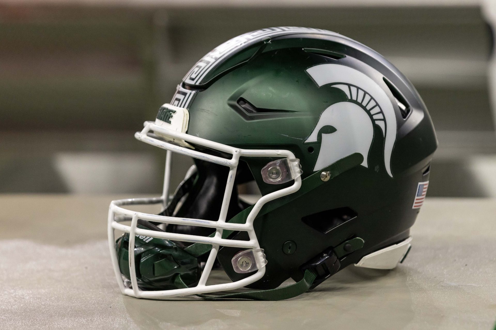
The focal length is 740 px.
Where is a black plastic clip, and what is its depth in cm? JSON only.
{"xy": [323, 266], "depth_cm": 74.6}
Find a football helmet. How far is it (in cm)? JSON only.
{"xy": [296, 163], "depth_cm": 72.4}
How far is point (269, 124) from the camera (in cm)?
72.7
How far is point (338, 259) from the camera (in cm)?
75.9
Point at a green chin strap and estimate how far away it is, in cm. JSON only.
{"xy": [185, 260], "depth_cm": 74.7}
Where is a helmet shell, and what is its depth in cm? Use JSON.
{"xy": [292, 128], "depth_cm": 72.6}
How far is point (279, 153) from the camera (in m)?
0.719
